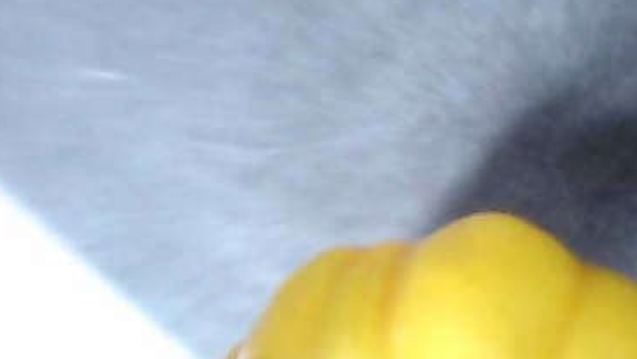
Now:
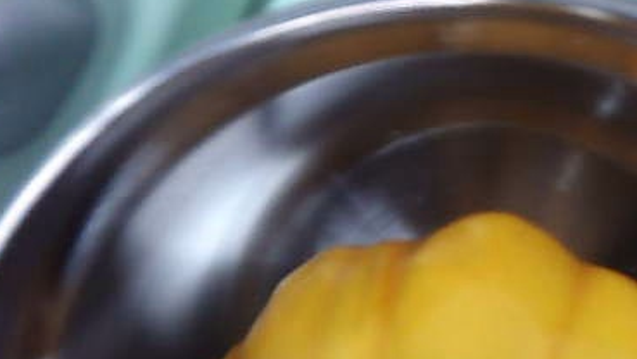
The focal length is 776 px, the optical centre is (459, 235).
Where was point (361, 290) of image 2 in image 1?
moved
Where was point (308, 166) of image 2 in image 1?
out of view
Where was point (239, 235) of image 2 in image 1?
out of view
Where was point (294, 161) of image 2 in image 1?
out of view
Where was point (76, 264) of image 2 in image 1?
out of view
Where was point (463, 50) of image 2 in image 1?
out of view
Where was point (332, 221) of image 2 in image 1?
out of view
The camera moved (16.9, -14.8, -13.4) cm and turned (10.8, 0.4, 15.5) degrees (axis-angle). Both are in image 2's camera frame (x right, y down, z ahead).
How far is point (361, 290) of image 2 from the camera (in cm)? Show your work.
Match in image 1: it moved, so can't triangulate
Depth ≈ 8.5 cm
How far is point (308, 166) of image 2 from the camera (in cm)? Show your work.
Match in image 1: out of view, so can't triangulate
Depth ≈ 15.6 cm
